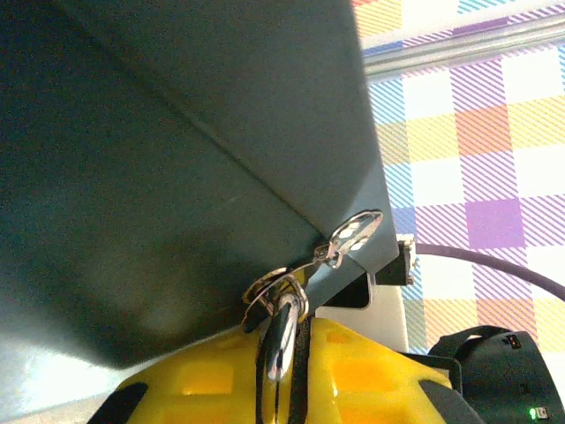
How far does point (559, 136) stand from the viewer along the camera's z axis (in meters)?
0.602

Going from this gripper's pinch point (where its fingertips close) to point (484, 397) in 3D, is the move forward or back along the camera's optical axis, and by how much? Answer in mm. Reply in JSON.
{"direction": "forward", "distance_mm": 111}

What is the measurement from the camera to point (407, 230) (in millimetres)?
669

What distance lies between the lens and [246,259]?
0.075m

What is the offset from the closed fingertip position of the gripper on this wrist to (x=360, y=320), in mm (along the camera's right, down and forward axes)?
(45, 24, 97)

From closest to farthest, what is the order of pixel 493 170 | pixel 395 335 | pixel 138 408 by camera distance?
pixel 138 408
pixel 395 335
pixel 493 170

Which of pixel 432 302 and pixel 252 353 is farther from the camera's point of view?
pixel 432 302

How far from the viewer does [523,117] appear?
2.046ft

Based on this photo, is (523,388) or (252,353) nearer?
(252,353)

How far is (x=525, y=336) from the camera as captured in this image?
0.218m

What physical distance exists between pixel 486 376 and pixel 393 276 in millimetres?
94

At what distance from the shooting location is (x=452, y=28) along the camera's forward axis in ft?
2.048

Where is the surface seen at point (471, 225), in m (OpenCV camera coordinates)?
(0.357, 0.023, 0.633)

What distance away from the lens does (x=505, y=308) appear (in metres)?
0.602

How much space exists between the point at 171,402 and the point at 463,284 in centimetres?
67.9

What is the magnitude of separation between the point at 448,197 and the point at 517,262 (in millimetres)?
160

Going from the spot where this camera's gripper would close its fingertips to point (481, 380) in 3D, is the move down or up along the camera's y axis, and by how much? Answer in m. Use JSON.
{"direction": "down", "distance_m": 0.066}

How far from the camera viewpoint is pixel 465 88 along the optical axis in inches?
25.98

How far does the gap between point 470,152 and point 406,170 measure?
11.8 cm

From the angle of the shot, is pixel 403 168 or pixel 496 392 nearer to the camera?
pixel 496 392

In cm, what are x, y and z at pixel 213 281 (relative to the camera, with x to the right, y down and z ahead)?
(-1.4, 1.5, 7.4)

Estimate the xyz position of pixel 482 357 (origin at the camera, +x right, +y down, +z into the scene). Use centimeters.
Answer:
(12.9, 9.1, 21.6)

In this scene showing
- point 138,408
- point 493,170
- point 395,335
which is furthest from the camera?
point 493,170

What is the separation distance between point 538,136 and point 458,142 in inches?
5.05

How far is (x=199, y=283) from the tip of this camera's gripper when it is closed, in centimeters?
3.2

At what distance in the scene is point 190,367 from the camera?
70 millimetres

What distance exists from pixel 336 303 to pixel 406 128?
58.8cm
